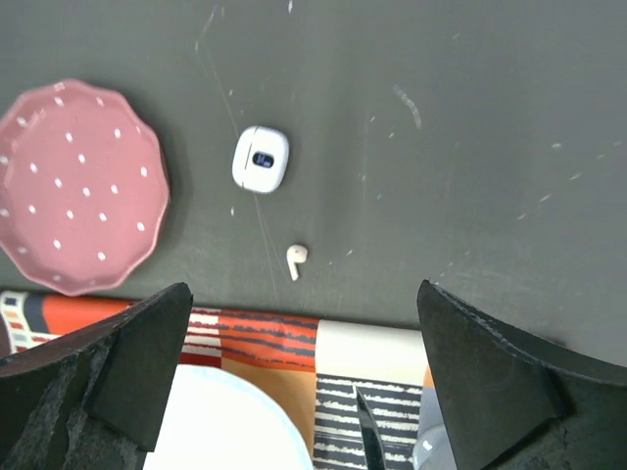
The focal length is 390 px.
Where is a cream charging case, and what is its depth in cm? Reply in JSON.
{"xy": [262, 151], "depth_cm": 32.1}
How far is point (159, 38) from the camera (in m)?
0.354
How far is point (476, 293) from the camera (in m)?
0.323
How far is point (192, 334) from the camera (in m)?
0.355
